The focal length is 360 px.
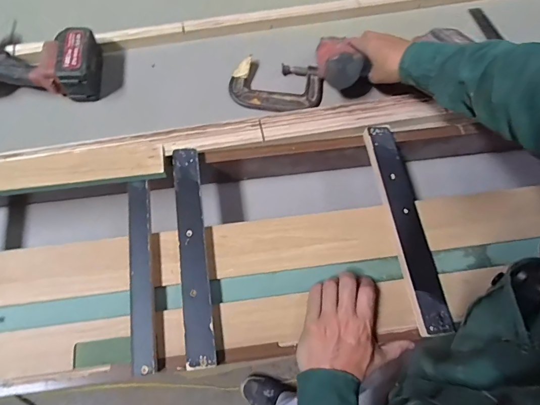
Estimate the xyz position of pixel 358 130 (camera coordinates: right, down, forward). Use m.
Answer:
(0.151, -0.125, 0.635)

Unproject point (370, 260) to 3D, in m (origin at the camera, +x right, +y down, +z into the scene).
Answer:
(0.134, 0.078, 0.492)

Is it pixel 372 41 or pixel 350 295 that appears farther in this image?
pixel 372 41

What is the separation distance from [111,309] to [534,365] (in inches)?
16.69

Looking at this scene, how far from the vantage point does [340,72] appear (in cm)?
59.0

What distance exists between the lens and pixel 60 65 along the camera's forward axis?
58.5 cm

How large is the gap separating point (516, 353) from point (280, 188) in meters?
0.389

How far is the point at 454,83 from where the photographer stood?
19.40 inches

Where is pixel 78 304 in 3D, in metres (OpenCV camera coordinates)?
(-0.245, 0.130, 0.446)

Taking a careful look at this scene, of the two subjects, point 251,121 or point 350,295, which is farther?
point 251,121

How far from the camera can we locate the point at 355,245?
0.496m

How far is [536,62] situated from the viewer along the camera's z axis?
43.6 centimetres

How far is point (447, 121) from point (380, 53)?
0.637 feet

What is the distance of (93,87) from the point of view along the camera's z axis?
0.624 meters

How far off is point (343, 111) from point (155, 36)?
1.241ft

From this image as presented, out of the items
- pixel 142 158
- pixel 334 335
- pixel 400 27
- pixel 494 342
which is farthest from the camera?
pixel 400 27

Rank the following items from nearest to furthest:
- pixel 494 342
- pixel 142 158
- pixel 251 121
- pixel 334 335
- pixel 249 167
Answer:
pixel 494 342 → pixel 334 335 → pixel 142 158 → pixel 249 167 → pixel 251 121

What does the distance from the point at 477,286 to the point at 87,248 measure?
20.04 inches

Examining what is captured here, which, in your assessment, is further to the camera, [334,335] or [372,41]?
[372,41]

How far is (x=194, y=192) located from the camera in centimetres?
49.0

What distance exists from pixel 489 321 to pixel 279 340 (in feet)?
0.741

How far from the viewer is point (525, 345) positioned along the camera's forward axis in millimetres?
273

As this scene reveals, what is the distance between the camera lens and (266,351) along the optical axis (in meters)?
0.444
